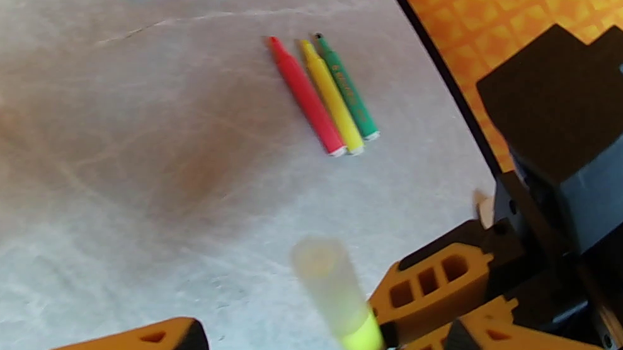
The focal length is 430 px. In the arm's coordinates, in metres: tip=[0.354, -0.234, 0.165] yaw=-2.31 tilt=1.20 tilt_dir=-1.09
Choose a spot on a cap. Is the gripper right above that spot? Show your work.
Cap: pixel (326, 283)
Spot straight below the gripper: (105, 333)
Gap right in the image ≈ 0.015 m
Gap up in the image ≈ 0.012 m
Image right, in the arm's axes = (cos(yaw), sin(yaw)) = (cos(-2.31), sin(-2.31)) = (-0.674, -0.739)
Image up, in the arm's axes = (-sin(yaw), cos(yaw)) = (0.739, -0.674)
Move = gap right × image right + gap up × image up = 0.015 × (-0.674, -0.739) + 0.012 × (0.739, -0.674) = (-0.001, -0.019) m
Target = tip + move = (0.354, -0.234) + (-0.001, -0.019) = (0.353, -0.253) m
Length of the move = √((-0.001)² + (-0.019)²) = 0.019 m
Lined up (within 0.02 m)? 0.019 < 0.02, so yes
